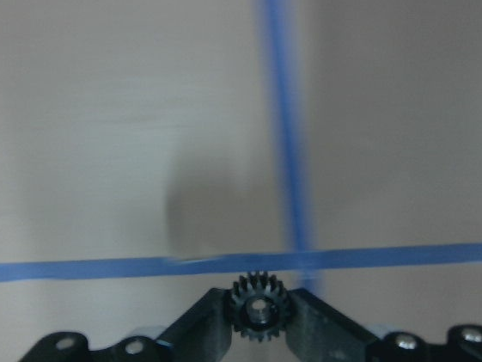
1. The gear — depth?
13.7cm
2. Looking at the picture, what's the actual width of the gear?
2.0cm
